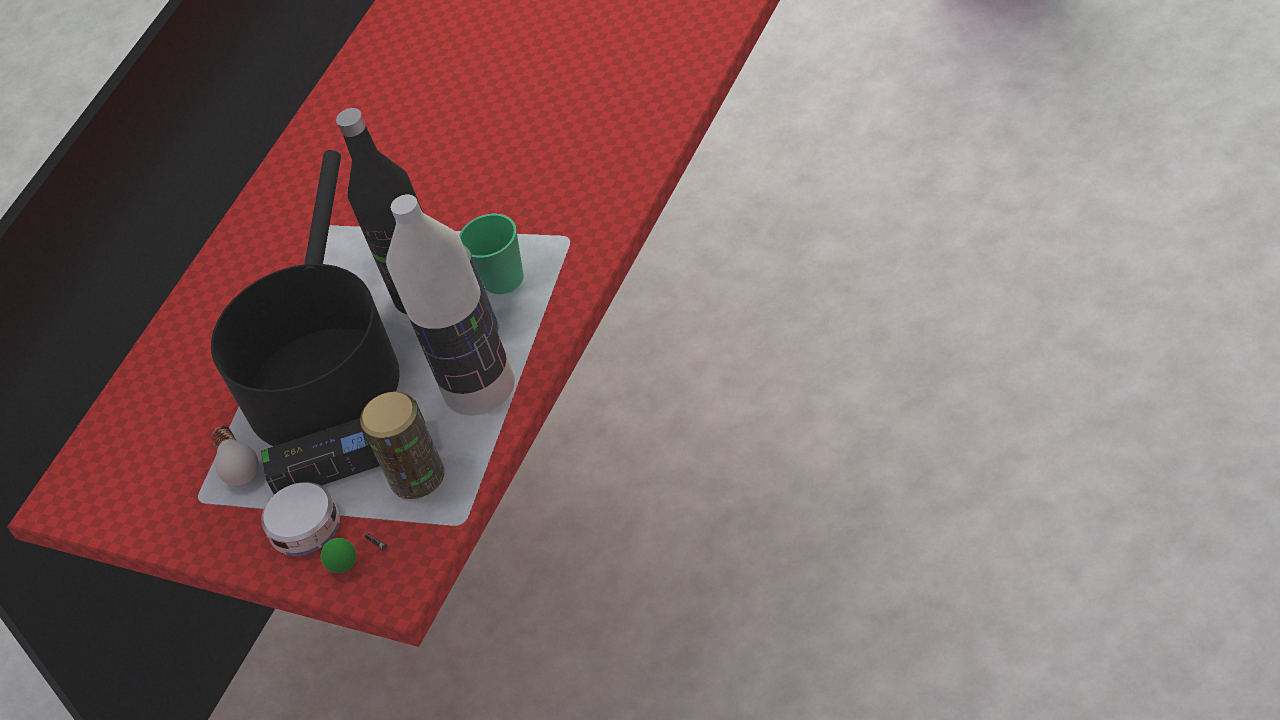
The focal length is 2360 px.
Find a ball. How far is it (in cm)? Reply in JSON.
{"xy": [338, 555], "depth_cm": 262.8}
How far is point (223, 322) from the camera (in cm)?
280.7
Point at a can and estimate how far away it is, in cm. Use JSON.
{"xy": [300, 518], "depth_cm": 267.4}
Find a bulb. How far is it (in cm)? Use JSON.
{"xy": [233, 458], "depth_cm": 274.0}
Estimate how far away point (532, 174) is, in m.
3.02
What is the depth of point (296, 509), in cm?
268.4
